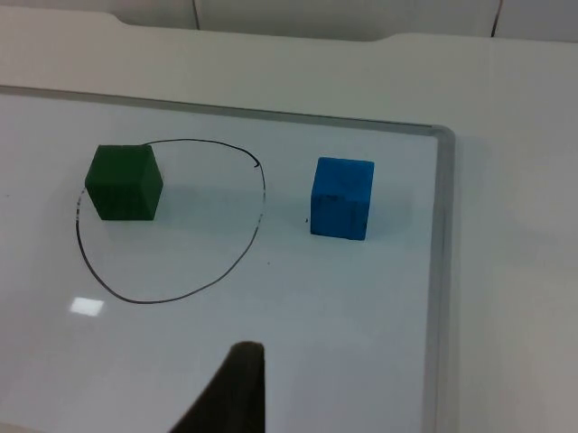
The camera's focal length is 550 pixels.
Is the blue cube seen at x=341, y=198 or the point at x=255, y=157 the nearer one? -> the blue cube seen at x=341, y=198
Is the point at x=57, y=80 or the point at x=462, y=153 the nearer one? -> the point at x=462, y=153
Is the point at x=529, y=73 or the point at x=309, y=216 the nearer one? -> the point at x=309, y=216
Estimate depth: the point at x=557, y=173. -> 52.5 cm
